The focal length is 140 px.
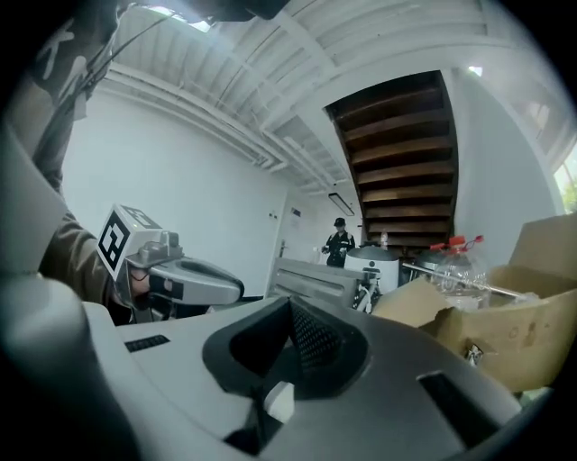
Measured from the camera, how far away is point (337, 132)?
4.363 ft

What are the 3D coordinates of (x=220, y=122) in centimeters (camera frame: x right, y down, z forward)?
(-86.0, -132.9, 133.7)

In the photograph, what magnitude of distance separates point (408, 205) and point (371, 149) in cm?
91.1

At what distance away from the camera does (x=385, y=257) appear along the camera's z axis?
105.8 centimetres

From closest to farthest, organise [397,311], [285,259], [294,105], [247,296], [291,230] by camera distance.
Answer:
[397,311] < [285,259] < [294,105] < [247,296] < [291,230]

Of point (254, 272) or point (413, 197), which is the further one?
point (254, 272)

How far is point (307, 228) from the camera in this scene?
3.06 meters

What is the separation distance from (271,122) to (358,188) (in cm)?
137.9

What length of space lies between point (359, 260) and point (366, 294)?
727 millimetres

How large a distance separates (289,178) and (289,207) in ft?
1.98

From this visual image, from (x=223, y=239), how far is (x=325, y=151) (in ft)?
6.91

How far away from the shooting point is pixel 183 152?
4.640 feet

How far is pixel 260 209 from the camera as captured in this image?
2.25m

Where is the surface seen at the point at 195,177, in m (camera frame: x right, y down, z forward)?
(-1.267, -0.692, 1.557)

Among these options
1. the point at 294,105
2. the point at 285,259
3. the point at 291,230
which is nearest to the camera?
the point at 285,259

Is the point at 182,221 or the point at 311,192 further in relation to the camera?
the point at 311,192

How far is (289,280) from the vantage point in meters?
0.71

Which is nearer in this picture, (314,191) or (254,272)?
(254,272)

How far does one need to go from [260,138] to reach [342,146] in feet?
3.45

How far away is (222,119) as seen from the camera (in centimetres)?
127.3

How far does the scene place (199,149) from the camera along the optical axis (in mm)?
1558

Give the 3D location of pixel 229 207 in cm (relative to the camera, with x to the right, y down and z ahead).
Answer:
(-88.4, -31.9, 190.2)

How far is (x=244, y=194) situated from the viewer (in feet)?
6.76
